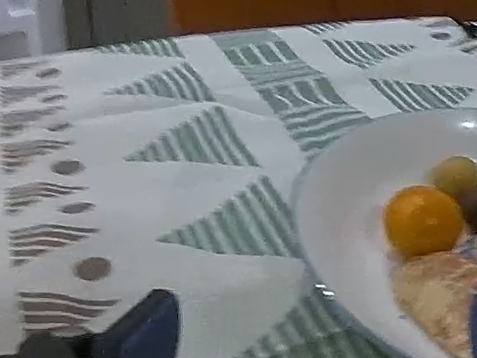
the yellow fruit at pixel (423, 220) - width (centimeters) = 4
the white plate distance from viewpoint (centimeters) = 33
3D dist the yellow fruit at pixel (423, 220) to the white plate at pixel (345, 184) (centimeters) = 5
